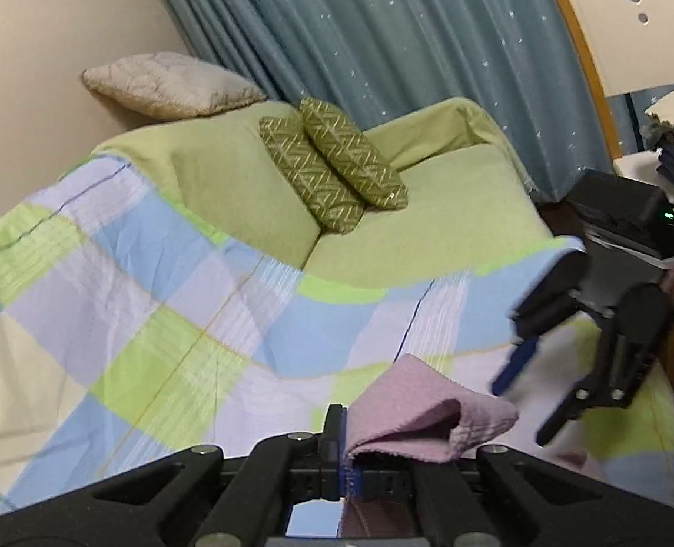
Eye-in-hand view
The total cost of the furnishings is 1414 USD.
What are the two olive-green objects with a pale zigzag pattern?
They are cushions.
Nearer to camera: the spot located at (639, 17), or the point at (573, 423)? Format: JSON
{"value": "point at (573, 423)"}
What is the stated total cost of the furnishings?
The stated total cost of the furnishings is 1414 USD.
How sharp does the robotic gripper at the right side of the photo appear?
Slightly blurred.
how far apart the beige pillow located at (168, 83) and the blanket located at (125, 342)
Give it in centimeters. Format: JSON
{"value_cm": 85.4}
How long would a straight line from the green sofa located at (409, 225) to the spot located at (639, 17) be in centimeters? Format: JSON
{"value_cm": 80.6}
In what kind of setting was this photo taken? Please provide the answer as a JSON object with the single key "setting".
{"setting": "indoor room"}
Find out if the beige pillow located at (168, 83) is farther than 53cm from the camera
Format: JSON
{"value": true}
